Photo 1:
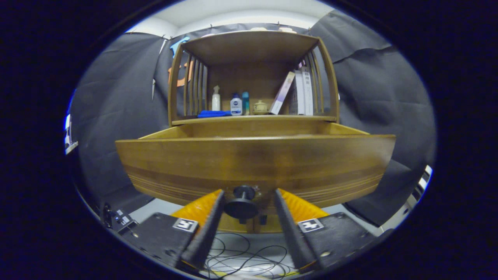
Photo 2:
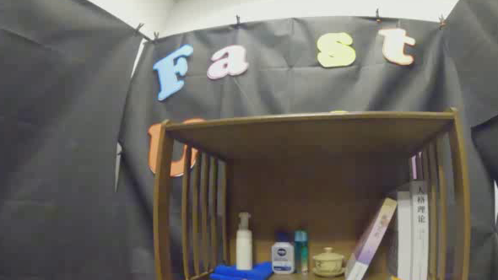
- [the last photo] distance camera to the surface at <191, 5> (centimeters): 184.5
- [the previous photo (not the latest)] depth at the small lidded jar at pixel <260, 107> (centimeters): 58.8
